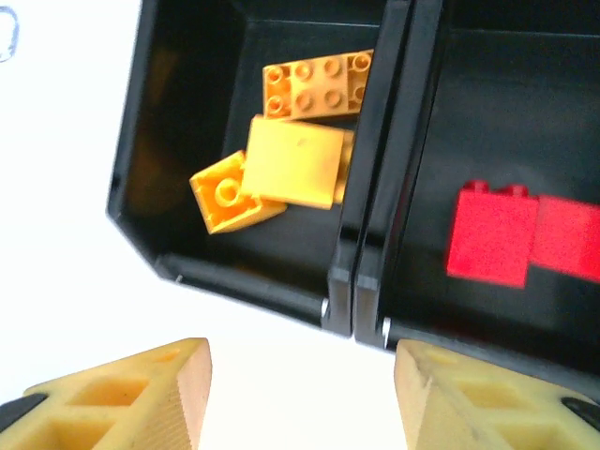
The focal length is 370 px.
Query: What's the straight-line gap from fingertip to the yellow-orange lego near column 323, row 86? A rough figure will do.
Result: Around 6 in, I'd say.
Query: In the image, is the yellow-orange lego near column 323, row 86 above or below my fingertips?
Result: The yellow-orange lego near column 323, row 86 appears above the fingertips in the image.
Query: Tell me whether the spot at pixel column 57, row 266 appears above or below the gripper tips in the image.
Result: The spot at pixel column 57, row 266 appears above the gripper tips in the image.
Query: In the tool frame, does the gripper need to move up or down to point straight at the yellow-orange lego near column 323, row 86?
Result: It's up in the gripper's frame.
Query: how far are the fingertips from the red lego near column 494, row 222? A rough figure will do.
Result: 4 in away.
